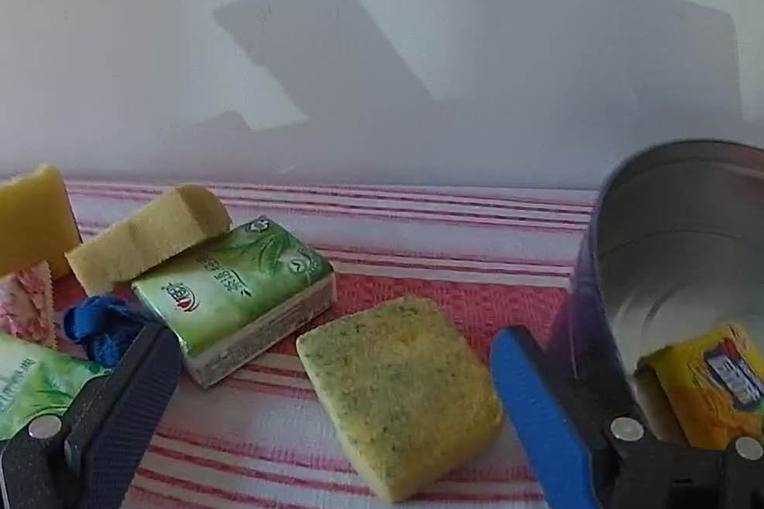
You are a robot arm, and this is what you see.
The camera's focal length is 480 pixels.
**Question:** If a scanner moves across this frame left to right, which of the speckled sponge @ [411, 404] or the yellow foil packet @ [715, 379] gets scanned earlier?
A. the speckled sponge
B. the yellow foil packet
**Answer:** A.

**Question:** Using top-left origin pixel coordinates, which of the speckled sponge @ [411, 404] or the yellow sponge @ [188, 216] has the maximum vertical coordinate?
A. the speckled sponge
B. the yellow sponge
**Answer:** A.

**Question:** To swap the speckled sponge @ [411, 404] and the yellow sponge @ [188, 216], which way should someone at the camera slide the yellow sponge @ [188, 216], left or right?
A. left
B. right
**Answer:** B.

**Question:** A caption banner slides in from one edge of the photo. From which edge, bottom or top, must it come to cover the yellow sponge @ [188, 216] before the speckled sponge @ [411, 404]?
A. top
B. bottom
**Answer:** A.

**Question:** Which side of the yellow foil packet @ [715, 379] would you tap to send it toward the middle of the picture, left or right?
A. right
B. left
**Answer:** A.

